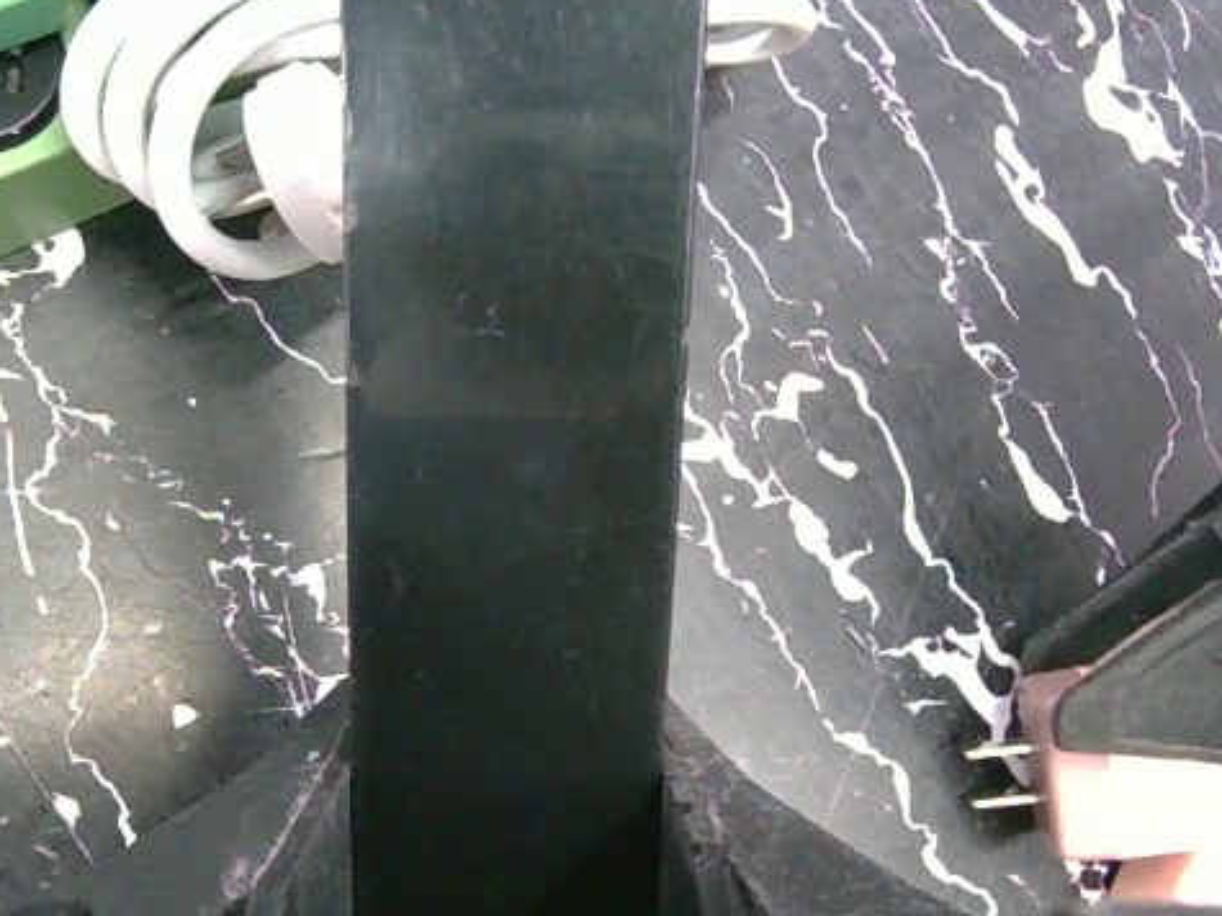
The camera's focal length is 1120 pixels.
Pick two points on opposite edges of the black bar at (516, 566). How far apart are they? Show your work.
Physical size ≈ 2.9 cm
Edge pixels: (351, 566), (670, 566)
Apparent size = 670 - 351 = 319 px
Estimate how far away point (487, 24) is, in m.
0.090
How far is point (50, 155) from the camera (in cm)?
19.9
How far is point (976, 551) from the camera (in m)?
0.289
